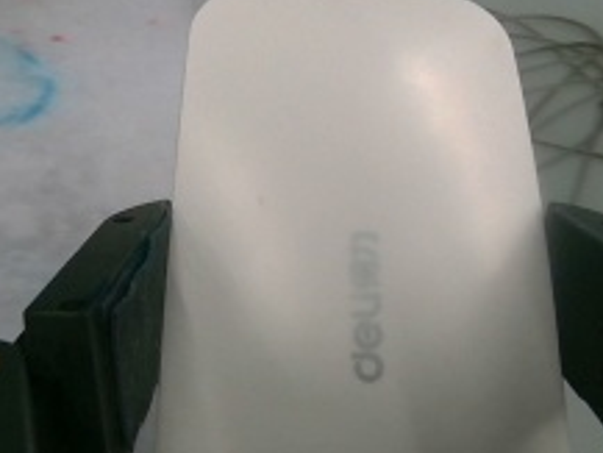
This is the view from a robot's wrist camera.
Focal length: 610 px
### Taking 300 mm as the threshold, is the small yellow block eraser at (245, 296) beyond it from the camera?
I can't see the small yellow block eraser here.

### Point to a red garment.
No red garment in view, so I can't say.

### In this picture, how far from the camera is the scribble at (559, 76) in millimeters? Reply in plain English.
Roughly 163 mm from the viewpoint.

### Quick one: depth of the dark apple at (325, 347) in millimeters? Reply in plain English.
There isn't a dark apple in this view.

